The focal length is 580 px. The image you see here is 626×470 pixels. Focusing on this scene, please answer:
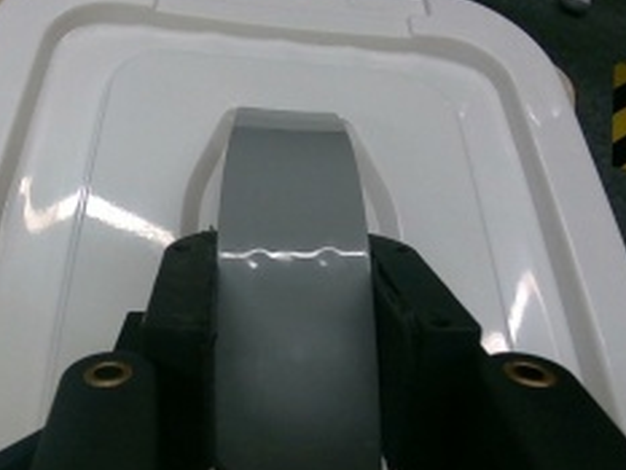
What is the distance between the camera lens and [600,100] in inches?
57.29

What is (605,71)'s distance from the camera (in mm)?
1516

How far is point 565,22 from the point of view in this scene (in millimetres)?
1586

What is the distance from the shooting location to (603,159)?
135.1cm

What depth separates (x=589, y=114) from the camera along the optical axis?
1419 millimetres
